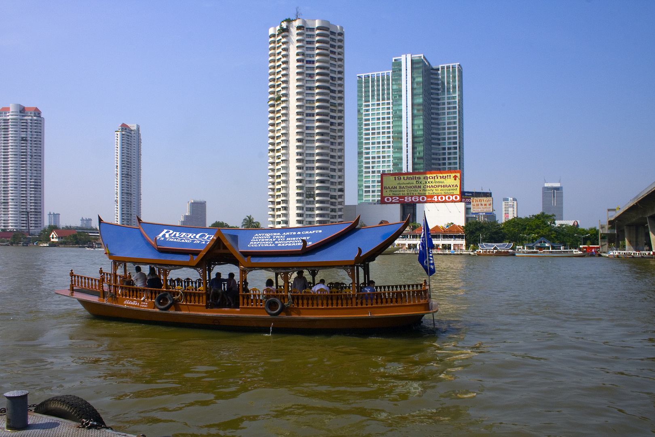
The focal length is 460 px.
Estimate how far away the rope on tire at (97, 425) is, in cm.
412.1
